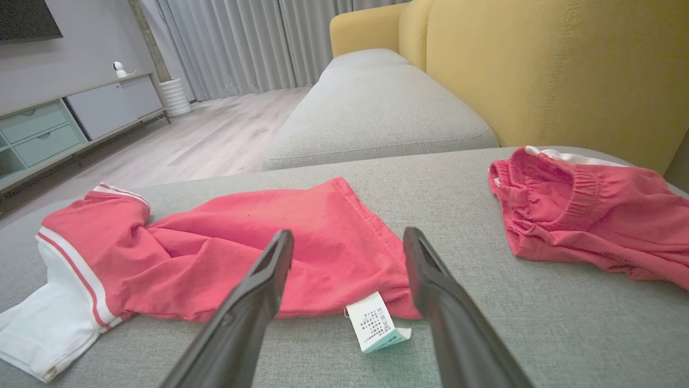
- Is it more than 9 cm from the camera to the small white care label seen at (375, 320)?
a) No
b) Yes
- b) Yes
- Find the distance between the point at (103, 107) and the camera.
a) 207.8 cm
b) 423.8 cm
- a) 207.8 cm
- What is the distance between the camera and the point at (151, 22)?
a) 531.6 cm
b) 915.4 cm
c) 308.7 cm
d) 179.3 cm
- c) 308.7 cm
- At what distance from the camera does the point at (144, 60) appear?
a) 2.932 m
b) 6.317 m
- a) 2.932 m
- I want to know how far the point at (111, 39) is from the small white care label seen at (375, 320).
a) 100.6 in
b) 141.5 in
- b) 141.5 in
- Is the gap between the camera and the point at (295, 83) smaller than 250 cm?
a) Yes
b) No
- b) No
